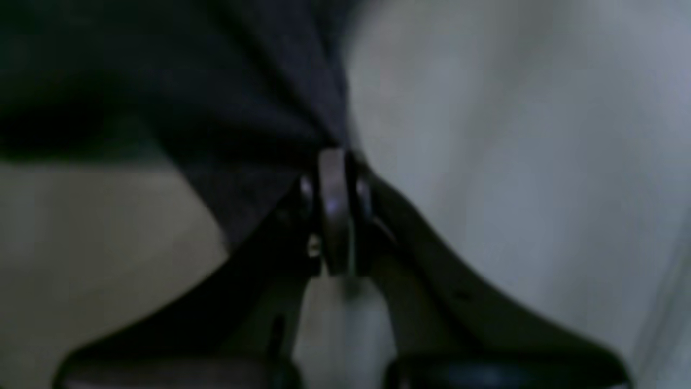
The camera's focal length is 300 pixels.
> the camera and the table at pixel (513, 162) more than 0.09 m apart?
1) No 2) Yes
2
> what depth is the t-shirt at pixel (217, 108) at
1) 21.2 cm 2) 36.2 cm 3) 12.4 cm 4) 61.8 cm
3
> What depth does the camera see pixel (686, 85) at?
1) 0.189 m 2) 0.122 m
2
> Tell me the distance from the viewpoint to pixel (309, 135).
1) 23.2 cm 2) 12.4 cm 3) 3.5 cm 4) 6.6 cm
2
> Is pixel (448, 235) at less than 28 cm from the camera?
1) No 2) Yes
2
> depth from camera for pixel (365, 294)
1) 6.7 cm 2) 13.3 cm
2
